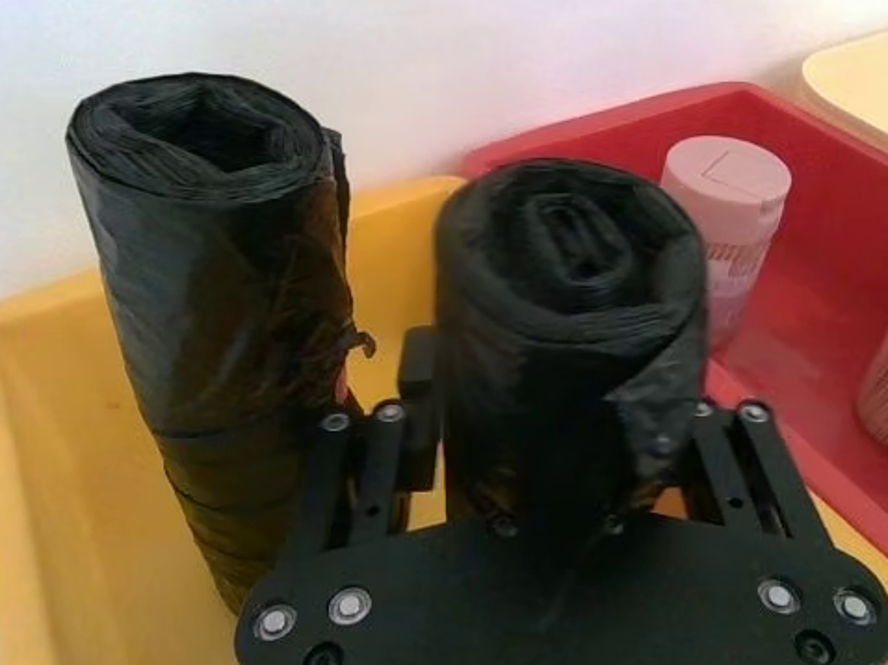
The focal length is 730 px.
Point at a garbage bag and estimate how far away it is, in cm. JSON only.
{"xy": [212, 186], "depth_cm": 12.8}
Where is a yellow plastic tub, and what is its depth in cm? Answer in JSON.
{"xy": [114, 625], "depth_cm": 22.8}
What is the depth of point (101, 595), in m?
0.233
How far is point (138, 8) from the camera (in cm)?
20.9
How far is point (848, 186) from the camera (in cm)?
35.2
